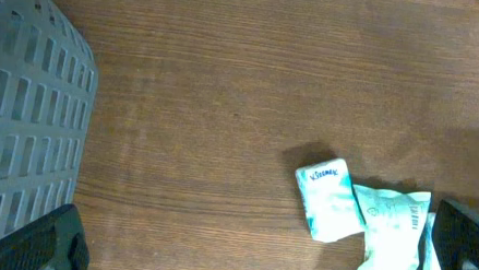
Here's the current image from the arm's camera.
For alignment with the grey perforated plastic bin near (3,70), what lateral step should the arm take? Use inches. Left 6.1 in.
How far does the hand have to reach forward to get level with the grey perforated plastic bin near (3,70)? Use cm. 12.7 cm.
